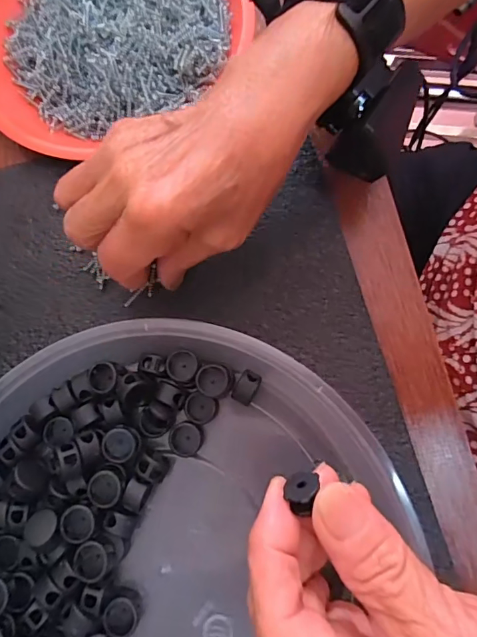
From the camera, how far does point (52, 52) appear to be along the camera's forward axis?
0.896 feet

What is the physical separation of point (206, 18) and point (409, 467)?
0.295 meters

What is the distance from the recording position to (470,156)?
42.4cm

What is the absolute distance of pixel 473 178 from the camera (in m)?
0.428

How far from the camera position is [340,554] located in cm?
15.6

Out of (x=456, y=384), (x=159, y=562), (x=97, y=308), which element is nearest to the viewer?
(x=159, y=562)

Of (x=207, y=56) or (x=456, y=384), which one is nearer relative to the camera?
(x=207, y=56)

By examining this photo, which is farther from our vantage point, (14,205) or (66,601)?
(14,205)

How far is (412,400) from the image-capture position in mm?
252

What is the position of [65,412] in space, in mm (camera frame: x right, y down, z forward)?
(-92, 48, 236)

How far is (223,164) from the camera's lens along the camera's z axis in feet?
0.590

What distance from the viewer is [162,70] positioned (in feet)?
0.863

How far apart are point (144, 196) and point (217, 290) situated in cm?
9.7

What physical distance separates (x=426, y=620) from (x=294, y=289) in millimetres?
158

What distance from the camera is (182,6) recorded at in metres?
0.265

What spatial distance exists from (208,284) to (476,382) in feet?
0.615

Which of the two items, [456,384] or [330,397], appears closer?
[330,397]

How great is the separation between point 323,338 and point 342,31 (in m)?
0.153

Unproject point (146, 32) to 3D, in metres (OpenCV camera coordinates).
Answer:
(-0.058, -0.181, 0.258)

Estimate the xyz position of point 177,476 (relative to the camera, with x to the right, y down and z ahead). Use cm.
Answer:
(-3.3, 8.2, 24.2)

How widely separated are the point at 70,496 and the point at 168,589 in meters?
0.067

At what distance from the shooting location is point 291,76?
18.2cm

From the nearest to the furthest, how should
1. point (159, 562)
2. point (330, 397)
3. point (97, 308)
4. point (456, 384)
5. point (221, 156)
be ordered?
point (221, 156) < point (330, 397) < point (159, 562) < point (97, 308) < point (456, 384)
